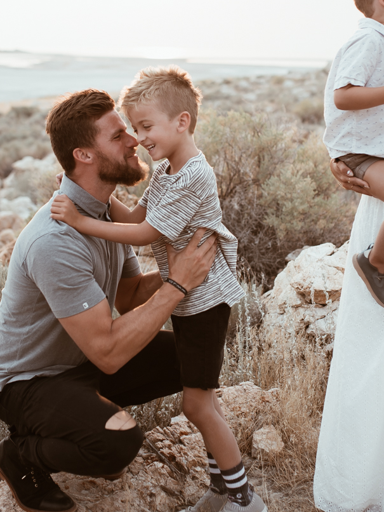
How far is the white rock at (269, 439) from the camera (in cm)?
303.9
